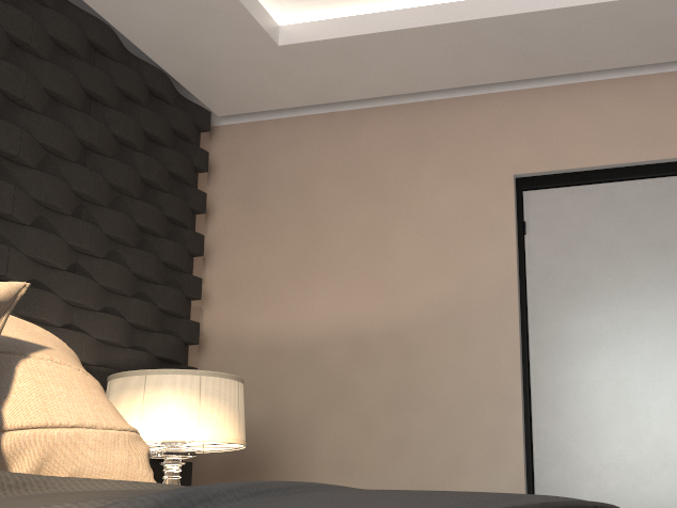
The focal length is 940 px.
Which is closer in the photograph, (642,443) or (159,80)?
(642,443)

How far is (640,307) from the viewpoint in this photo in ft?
12.4

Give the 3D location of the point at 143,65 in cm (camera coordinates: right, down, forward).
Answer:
(-78, -77, 410)

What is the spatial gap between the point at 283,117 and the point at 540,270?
57.6 inches

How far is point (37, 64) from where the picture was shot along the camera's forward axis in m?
3.47

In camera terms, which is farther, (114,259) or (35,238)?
(114,259)

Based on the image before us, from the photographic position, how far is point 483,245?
4.06 meters

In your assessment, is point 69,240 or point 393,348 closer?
point 69,240

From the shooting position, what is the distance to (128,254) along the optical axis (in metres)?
3.87

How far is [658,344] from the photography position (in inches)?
146

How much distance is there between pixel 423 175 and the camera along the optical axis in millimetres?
4257

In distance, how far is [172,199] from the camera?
4.18 metres

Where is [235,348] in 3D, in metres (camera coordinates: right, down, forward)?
(-0.45, 0.42, 4.37)

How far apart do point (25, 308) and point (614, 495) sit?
2.25 m

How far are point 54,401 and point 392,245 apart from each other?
2.66 meters

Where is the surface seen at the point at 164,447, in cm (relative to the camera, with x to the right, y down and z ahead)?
(-60, 68, 347)

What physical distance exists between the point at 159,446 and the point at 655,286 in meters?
2.03

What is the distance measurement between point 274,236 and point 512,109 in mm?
1231

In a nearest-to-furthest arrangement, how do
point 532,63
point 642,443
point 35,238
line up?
point 35,238, point 642,443, point 532,63

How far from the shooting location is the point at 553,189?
13.3 ft

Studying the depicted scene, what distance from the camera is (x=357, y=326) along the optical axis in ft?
13.7

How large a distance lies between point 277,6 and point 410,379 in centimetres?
164

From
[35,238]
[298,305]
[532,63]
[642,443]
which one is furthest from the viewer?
[298,305]
